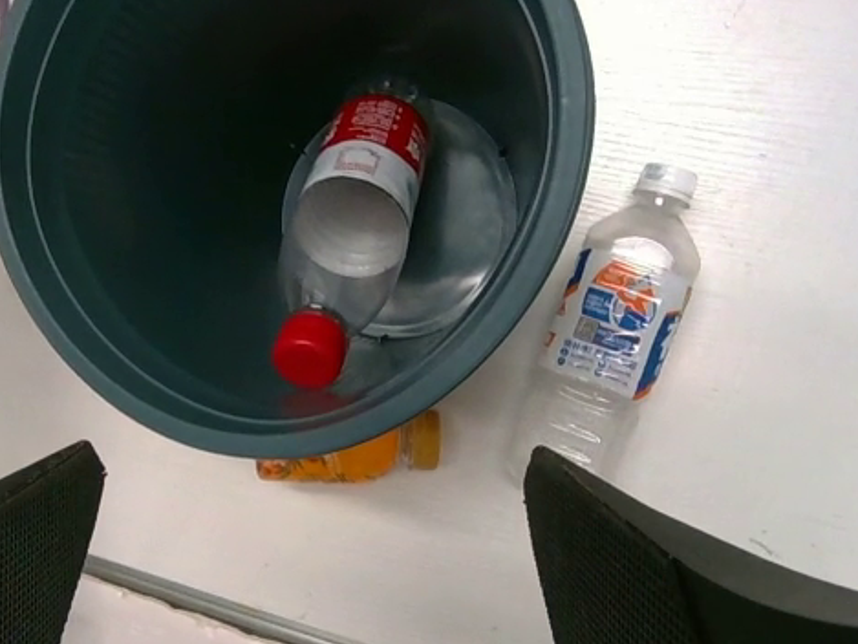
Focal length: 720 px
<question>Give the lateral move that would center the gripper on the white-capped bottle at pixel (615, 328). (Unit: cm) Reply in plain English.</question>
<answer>In the left-right direction, the white-capped bottle at pixel (615, 328) is displaced from the claw by 15.6 cm to the right.</answer>
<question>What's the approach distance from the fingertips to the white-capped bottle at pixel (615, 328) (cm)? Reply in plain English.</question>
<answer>Ignoring sideways offset, the white-capped bottle at pixel (615, 328) is ahead of the fingertips along the tool axis by 18.8 cm.</answer>
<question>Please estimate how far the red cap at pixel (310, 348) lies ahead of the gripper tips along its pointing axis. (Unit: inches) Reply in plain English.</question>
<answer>Looking down the gripper's axis, the fingertips are behind the red cap at pixel (310, 348) by 4.8 in.</answer>
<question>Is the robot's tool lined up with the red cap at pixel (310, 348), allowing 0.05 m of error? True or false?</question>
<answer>false</answer>
